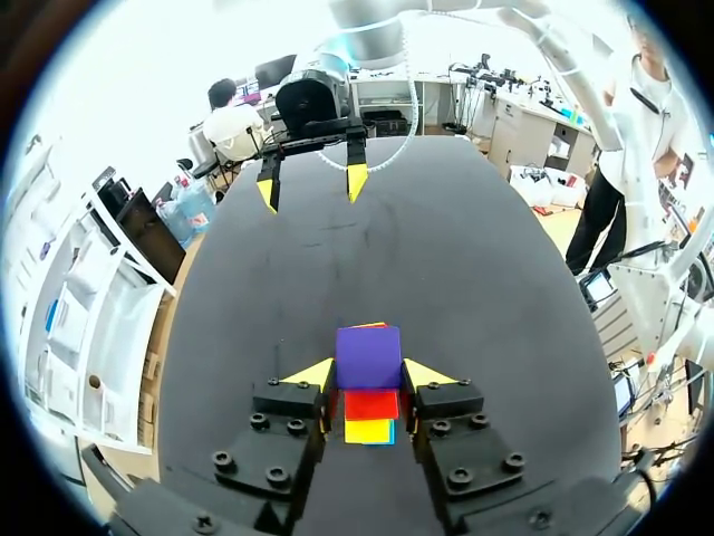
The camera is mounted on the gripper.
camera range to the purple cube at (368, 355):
104 mm
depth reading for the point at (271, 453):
47 mm
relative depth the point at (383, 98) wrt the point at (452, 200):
1735 mm
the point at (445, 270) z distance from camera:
316 mm
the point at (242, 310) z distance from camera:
301 mm
